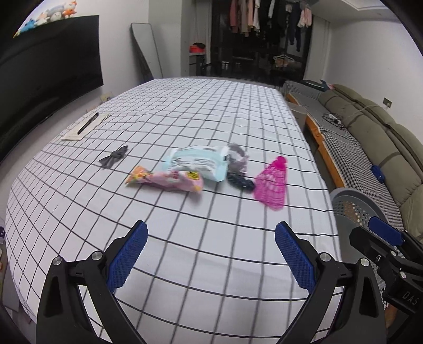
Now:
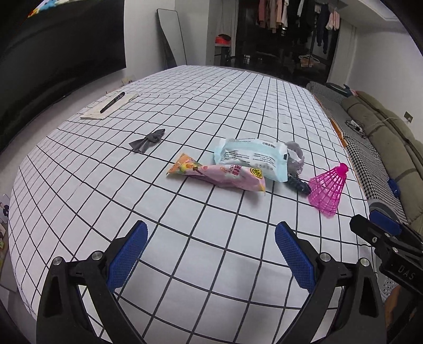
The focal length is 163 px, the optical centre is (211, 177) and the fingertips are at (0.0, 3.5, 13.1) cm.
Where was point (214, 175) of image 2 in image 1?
[159, 181]
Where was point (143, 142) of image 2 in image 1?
[109, 159]
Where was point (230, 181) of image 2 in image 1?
[173, 184]
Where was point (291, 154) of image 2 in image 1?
[233, 155]
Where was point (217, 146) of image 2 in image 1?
[168, 156]
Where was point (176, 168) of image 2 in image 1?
[132, 178]
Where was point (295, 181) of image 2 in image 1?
[237, 179]
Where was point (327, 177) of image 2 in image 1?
[267, 172]
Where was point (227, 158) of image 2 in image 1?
[173, 165]
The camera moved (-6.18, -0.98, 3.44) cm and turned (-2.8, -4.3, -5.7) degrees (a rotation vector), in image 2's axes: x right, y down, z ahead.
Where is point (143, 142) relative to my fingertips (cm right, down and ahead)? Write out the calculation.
Match in image 1: (109, 159)
Lens distortion: too large to triangulate
Depth by eye ~ 25.3 cm
Right of the camera ~ -11.5 cm
Down from the camera ~ -5.9 cm
From the fingertips = (right, down, depth) - fingertips = (-11.5, -5.9, 25.3) - (0.0, 3.5, 13.1) = (-11.5, -9.4, 12.2) cm
Is that point where the fingertips would close? no
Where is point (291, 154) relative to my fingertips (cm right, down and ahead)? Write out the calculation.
Match in image 1: (233, 155)
Lens distortion: too large to triangulate
Depth by eye ~ 22.2 cm
Right of the camera ~ 12.0 cm
Down from the camera ~ -3.4 cm
From the fingertips = (right, down, depth) - fingertips = (12.0, -3.4, 22.2) - (0.0, 3.5, 13.1) = (12.0, -6.9, 9.1) cm
Is that point where the fingertips would close? no
